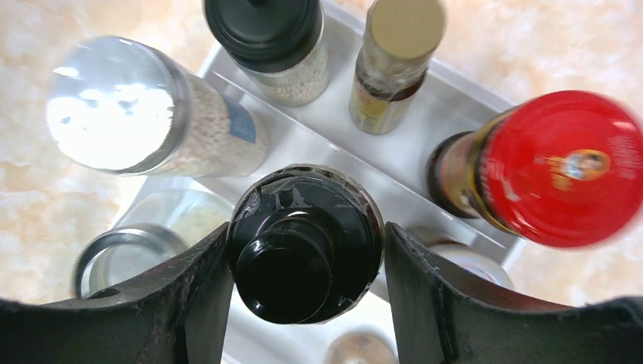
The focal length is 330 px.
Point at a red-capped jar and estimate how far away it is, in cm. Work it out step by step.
Position in the image: (539, 174)
Edges: (535, 98), (535, 241)
Size in pixels = 241 - 98 = 143 px
Actual size ≈ 6.0 cm
Distance = focal length * actual size / size in pixels = 330 * 6.0 / 143 = 13.8 cm
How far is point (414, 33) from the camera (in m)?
0.122
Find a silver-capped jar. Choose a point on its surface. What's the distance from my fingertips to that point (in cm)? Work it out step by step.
Where the fingertips would meet: pixel (312, 229), depth ≈ 14.9 cm
Silver-capped jar: pixel (141, 120), depth ≈ 13.3 cm
Ahead = object depth - fingertip depth = 13.3 - 14.9 = -1.6 cm
Right of the fingertips ≈ -7.0 cm
Down from the fingertips ≈ -4.6 cm
Distance = sqrt(ahead^2 + right^2 + down^2) = sqrt((-1.6)^2 + (-7.0)^2 + (-4.6)^2) = 8.5 cm
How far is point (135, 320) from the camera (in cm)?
6.0
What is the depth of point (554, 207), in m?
0.133
